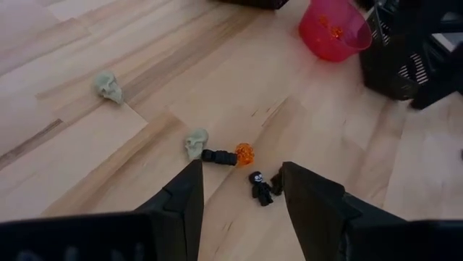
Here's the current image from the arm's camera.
How far apart sideways are the gripper tips and the pale skull seen at x=195, y=142, and in what direction?
A: 0.046 meters right
B: 0.046 meters left
=> B
What distance is the orange bead seen at x=244, y=154 from the robot's fingertips?
A: 0.551 meters
B: 1.114 meters
C: 0.135 meters
D: 0.273 meters
=> C
